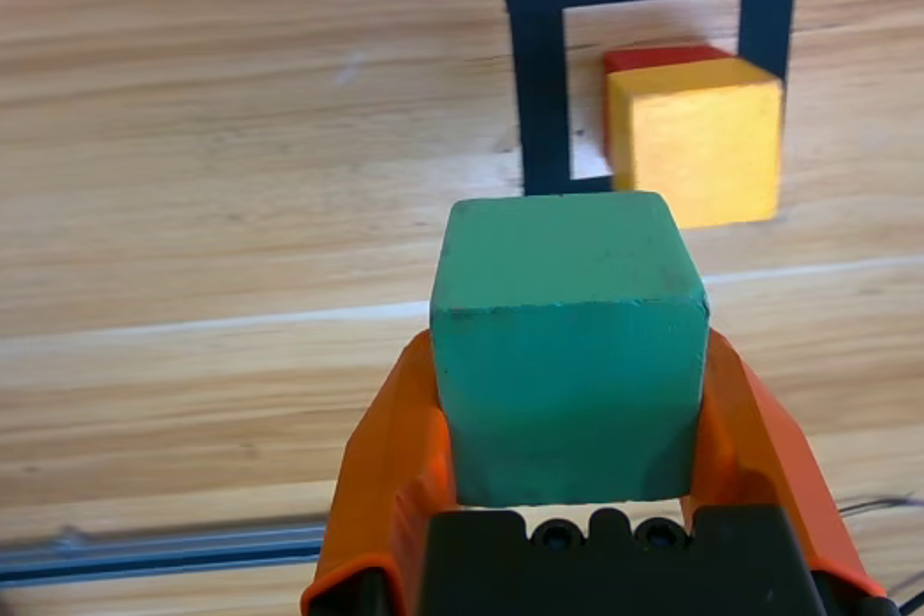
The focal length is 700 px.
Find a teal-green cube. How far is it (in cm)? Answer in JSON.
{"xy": [565, 345], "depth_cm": 10.7}
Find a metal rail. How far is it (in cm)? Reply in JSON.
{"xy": [132, 553], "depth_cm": 33.3}
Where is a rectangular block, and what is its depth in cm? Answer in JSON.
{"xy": [697, 148], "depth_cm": 18.7}
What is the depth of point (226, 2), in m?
0.236
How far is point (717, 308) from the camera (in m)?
0.301
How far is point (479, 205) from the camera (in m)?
0.131
